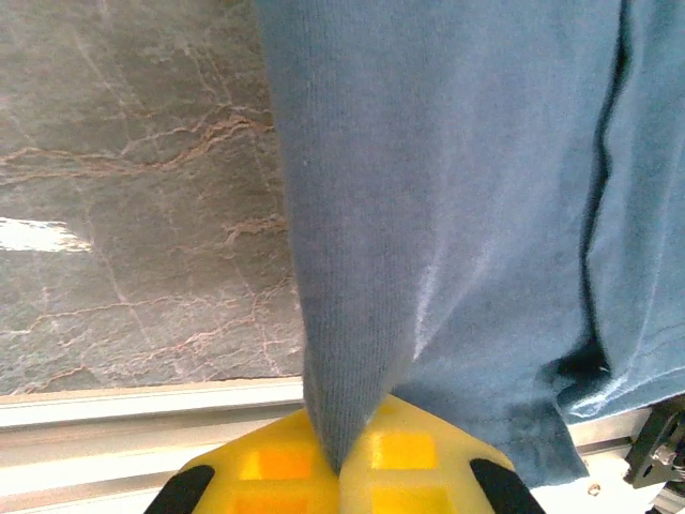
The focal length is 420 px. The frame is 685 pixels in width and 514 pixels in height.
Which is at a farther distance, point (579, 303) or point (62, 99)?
point (579, 303)

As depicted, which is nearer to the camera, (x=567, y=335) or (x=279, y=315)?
(x=279, y=315)

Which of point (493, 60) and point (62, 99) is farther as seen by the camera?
point (493, 60)

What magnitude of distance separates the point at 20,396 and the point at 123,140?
8.0cm

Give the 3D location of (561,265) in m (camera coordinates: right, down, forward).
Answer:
(0.090, 0.003, 0.169)

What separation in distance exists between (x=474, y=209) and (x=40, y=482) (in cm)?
16.3

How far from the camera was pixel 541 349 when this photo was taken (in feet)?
0.576

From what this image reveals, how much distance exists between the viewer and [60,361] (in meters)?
0.119

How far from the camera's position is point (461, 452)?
0.238ft

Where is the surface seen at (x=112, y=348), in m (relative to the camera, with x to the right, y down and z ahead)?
(-0.066, 0.027, 0.123)

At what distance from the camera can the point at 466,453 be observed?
0.237ft

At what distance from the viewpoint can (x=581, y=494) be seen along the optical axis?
0.268m

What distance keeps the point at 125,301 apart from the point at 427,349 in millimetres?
99

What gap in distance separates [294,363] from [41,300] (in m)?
0.079

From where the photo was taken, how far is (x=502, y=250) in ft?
0.499

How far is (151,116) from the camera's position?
0.335 feet

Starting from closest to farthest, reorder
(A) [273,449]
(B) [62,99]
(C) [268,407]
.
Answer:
(A) [273,449], (B) [62,99], (C) [268,407]

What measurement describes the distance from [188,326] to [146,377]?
0.86 inches

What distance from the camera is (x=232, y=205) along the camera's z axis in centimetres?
11.8

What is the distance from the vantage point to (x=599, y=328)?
7.14 inches

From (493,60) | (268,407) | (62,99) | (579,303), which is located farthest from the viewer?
(579,303)

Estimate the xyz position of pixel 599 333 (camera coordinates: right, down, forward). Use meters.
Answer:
(0.115, 0.033, 0.182)

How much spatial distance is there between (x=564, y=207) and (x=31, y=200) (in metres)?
0.171
